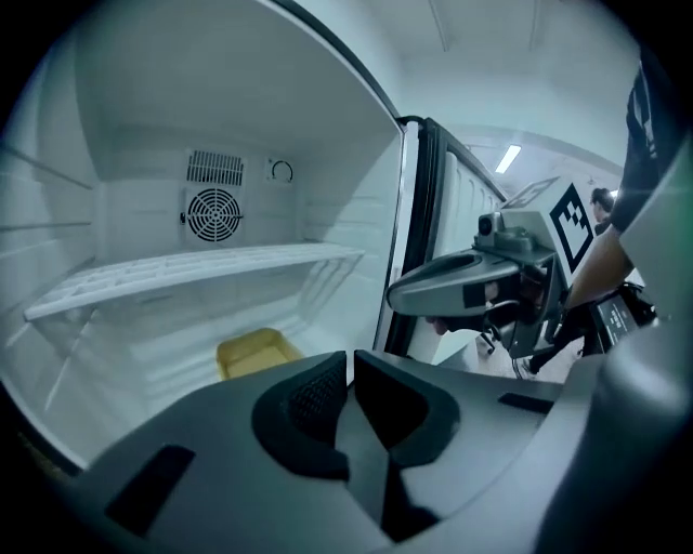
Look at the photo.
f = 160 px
Query: Please give distance of the fan grille @ column 213, row 213 from the yellow container @ column 257, row 352.
Result: 25.8 centimeters
Query: What margin of depth does point column 351, row 332 have over the fan grille @ column 213, row 213?
Result: 11.9 centimeters
Query: Judging from the image, how far is point column 401, row 325 from point column 421, row 339?
Result: 5.1 centimeters
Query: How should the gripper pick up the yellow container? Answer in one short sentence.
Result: Grip it by its rim and lift it out without bumping the shelf above.
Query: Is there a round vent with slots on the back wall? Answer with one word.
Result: Yes
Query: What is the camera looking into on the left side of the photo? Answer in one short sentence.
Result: It is looking into an open, white-lined refrigerator.
